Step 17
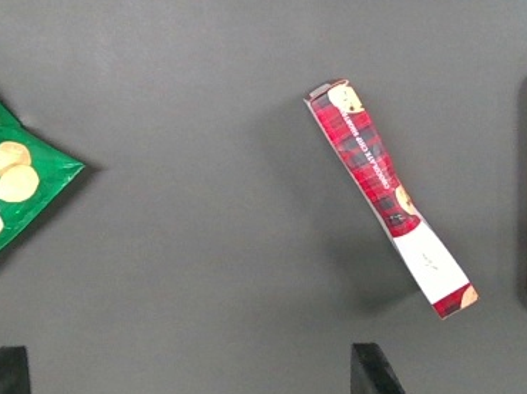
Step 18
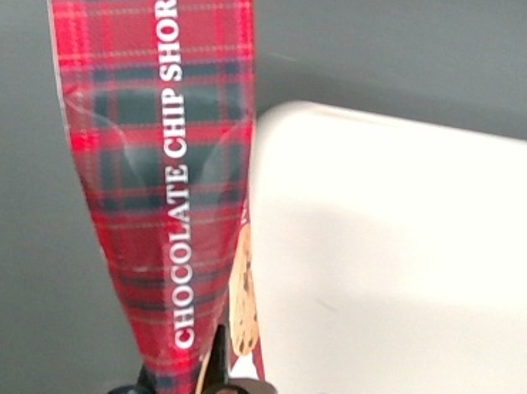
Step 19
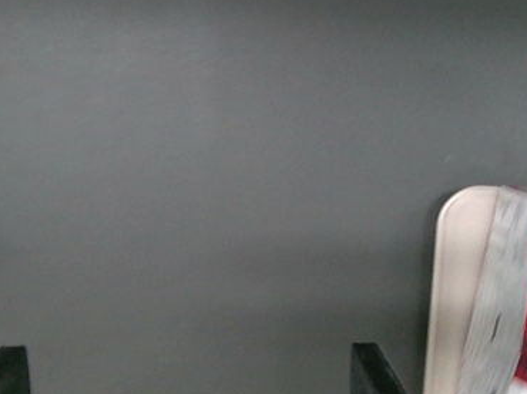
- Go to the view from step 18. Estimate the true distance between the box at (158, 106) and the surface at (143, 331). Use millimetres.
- Around 51 mm
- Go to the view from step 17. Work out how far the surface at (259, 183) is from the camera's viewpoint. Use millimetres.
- Around 582 mm
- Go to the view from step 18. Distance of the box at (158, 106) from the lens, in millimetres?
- Around 113 mm
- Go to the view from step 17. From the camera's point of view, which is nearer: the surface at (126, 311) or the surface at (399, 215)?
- The surface at (399, 215)
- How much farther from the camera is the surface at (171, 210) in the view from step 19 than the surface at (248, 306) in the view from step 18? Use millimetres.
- 322 mm
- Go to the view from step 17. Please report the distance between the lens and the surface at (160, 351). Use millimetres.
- Around 605 mm
